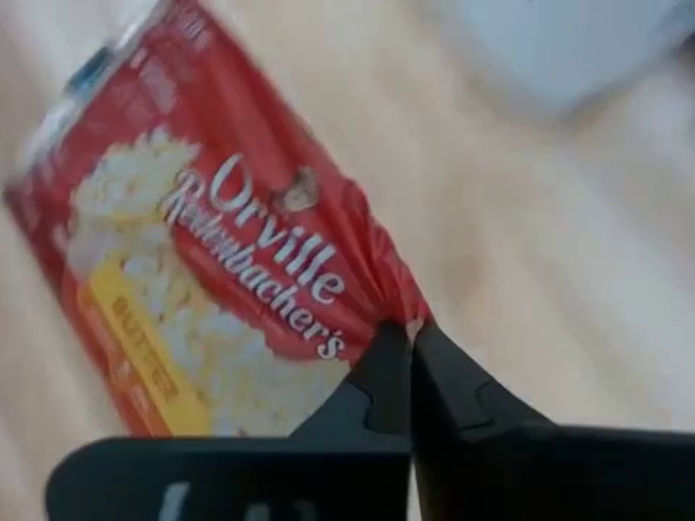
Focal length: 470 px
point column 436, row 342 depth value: 0.092 m
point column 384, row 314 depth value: 0.109 m
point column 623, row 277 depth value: 0.187 m
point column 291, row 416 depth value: 0.114 m
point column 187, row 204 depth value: 0.128 m
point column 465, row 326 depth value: 0.176 m
